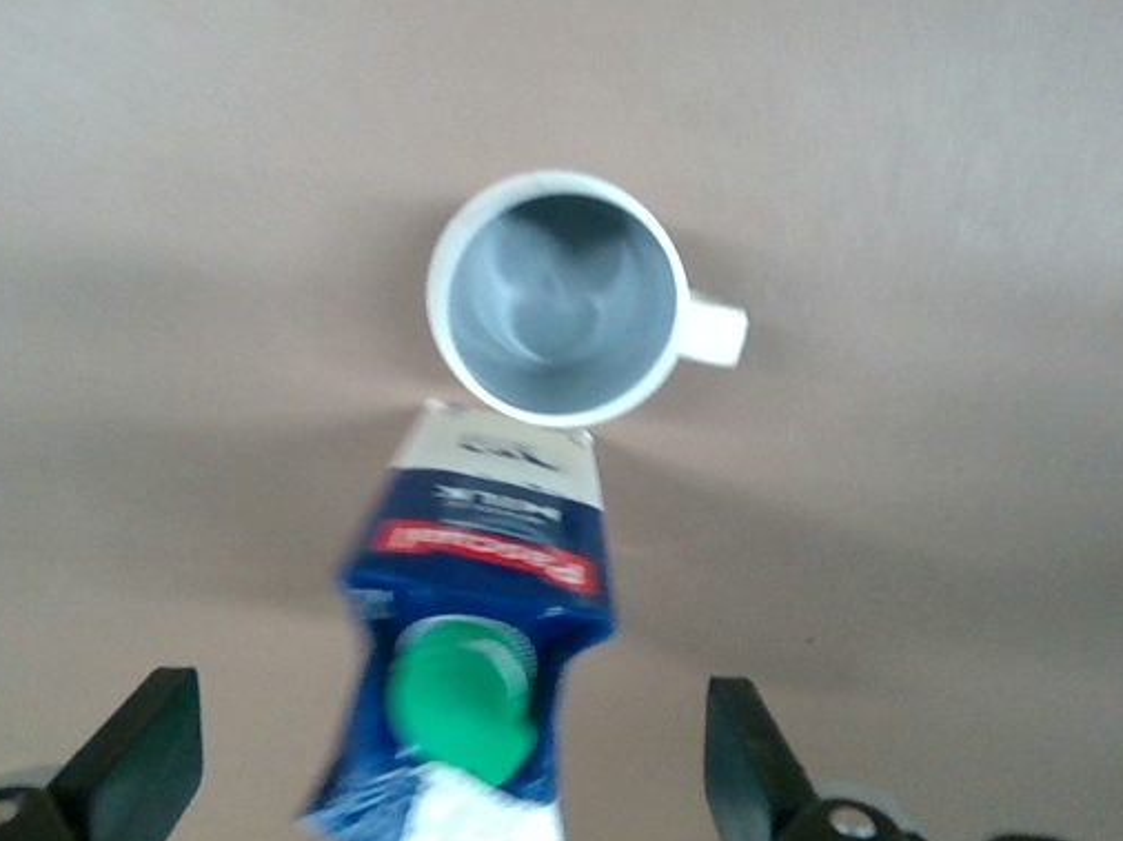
**Question:** Does the green cap near (460, 675) miss out on being the less distant of it and the cup from the lens?
**Answer:** No

**Question:** Using the usual image convention with the origin at the top-left corner, which has a smaller row index: the cup or the green cap near (460, 675)?
**Answer:** The cup

**Question:** If the items were numbered upward starting from the bottom of the picture, which of the green cap near (460, 675) or the cup gets the smaller number?
**Answer:** The green cap

